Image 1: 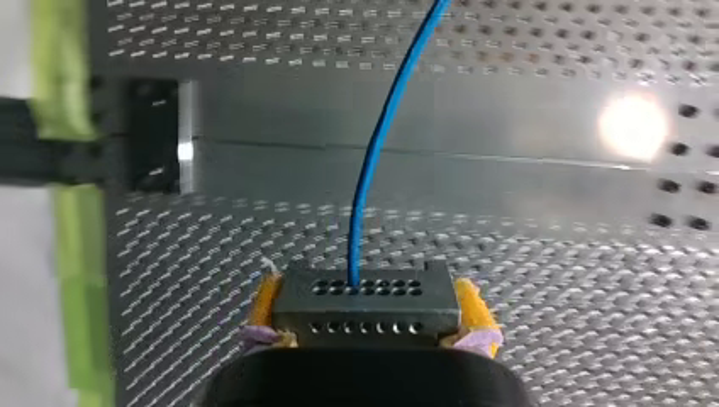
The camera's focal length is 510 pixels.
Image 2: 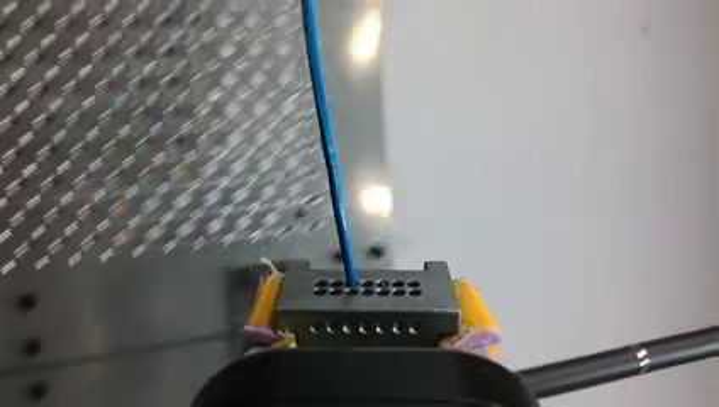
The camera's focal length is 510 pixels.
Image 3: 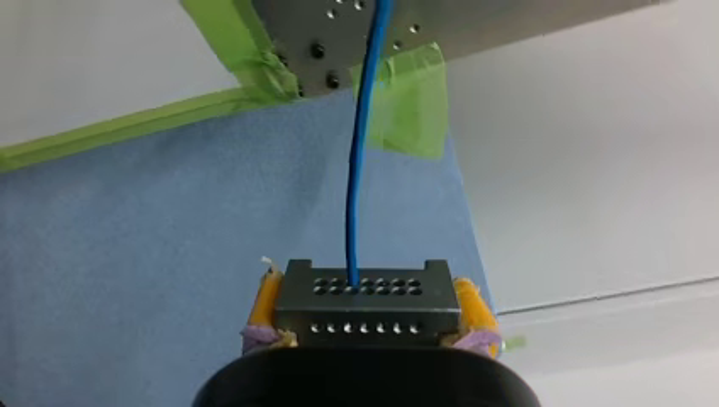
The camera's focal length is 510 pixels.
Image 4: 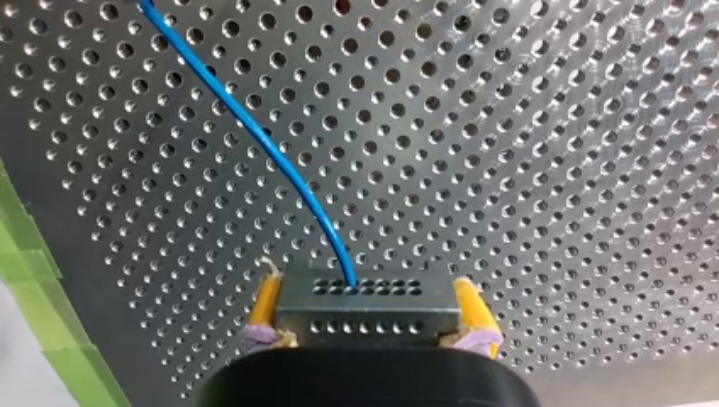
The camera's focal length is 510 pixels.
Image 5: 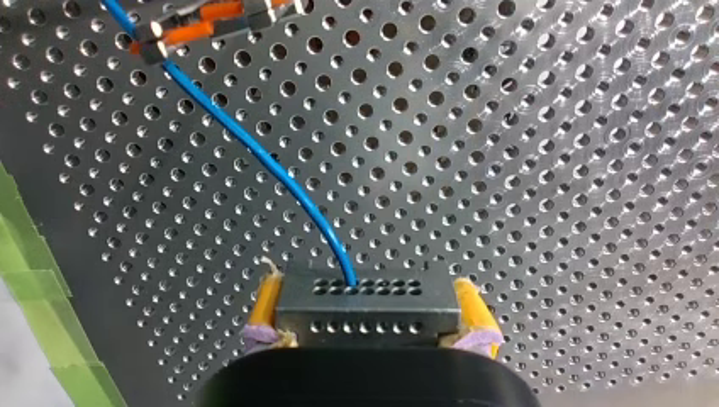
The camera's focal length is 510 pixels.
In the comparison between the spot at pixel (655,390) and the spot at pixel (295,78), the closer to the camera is the spot at pixel (295,78).
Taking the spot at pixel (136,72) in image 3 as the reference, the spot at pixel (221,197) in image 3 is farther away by 0.179 m.
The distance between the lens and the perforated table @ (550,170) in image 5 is 0.308 m.
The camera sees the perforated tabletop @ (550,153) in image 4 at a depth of 0.308 m.
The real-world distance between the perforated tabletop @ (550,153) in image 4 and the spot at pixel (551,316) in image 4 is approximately 0.133 m.
